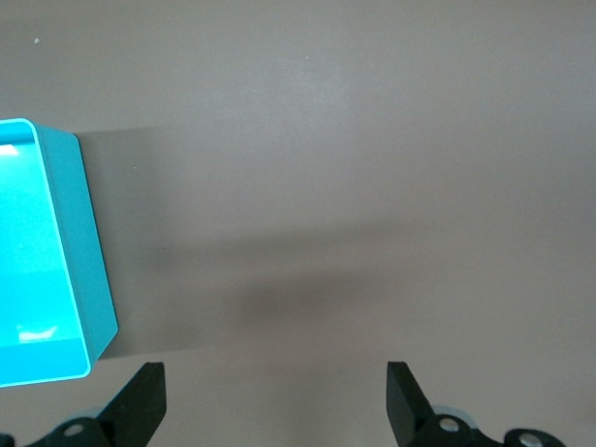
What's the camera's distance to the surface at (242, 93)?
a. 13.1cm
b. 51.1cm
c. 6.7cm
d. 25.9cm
b. 51.1cm
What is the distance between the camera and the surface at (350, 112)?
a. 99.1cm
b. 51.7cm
b. 51.7cm
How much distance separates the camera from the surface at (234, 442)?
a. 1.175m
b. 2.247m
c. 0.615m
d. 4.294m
c. 0.615m
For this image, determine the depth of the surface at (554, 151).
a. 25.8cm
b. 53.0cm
b. 53.0cm
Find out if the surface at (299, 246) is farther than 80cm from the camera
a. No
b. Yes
a. No
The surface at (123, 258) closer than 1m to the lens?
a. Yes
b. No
a. Yes
